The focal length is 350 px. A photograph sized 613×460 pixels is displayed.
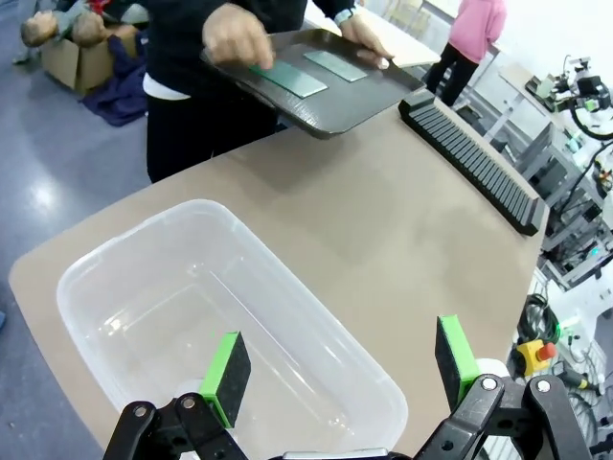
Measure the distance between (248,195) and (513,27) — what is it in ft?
14.199

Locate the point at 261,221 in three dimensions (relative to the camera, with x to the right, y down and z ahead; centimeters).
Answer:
(-6.9, -2.0, 51.5)

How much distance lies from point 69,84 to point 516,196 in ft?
7.573

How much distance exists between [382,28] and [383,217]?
1179mm

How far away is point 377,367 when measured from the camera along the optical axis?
1.085 feet

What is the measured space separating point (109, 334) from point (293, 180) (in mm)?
379

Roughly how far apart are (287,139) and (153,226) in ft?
1.236

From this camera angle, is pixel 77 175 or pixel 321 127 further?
pixel 77 175

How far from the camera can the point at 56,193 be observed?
4.453 feet

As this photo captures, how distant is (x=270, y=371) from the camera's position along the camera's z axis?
15.38 inches

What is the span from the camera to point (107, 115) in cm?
167.7

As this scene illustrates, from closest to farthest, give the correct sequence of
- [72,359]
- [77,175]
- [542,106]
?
[72,359] < [77,175] < [542,106]

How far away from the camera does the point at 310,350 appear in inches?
15.36

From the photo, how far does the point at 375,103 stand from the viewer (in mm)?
565

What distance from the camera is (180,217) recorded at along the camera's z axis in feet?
1.182

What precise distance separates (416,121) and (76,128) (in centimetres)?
179.5

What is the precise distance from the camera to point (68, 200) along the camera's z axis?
4.469ft

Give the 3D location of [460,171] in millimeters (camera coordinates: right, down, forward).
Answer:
(387, -162, 811)

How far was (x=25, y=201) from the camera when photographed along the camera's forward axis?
4.152ft

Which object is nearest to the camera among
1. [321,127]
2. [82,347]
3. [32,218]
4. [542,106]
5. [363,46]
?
[82,347]

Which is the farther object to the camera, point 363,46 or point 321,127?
point 363,46

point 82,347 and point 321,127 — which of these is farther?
point 321,127

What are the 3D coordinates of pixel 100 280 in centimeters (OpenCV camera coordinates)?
(-21.4, 4.7, 31.3)
